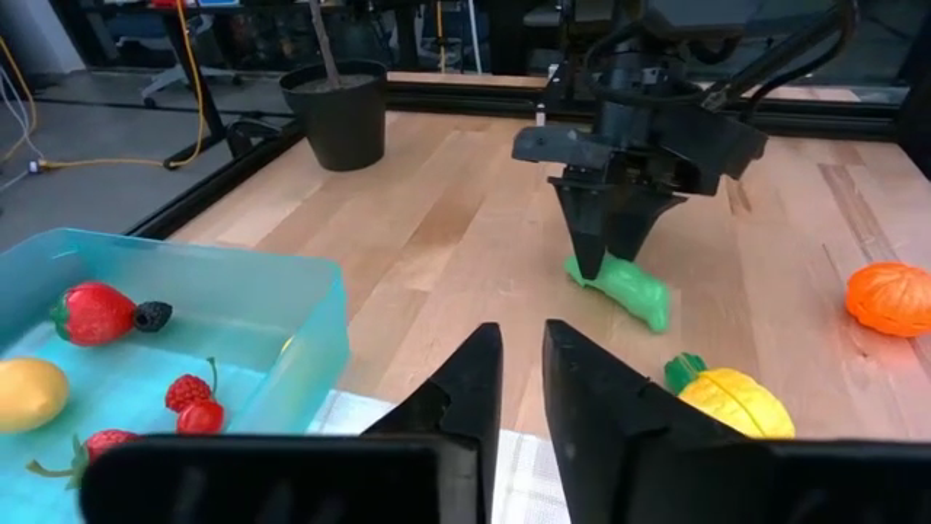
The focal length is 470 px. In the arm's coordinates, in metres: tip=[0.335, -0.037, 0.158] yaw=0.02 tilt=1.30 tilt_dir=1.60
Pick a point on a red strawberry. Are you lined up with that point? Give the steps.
Red strawberry: at (201, 415)
Spot straight below the gripper: below the picture
Error right in the picture ≈ -0.164 m
Error up in the picture ≈ 0.087 m
Picture right, in the arm's axes = (cos(yaw), sin(yaw)) = (cos(0.02), sin(0.02)) = (1.000, 0.020)
Picture up, in the arm's axes = (-sin(yaw), cos(yaw)) = (-0.020, 1.000)
Move = error right · picture right + error up · picture up = -0.164 · (1.000, 0.020) + 0.087 · (-0.020, 1.000) = (-0.166, 0.084) m
Goal = tip + move = (0.335, -0.037) + (-0.166, 0.084) = (0.169, 0.047) m
Distance to move = √((-0.166)² + 0.084²) = 0.186 m
Lined up (within 0.02 m)? 0.186 ≥ 0.02, so no
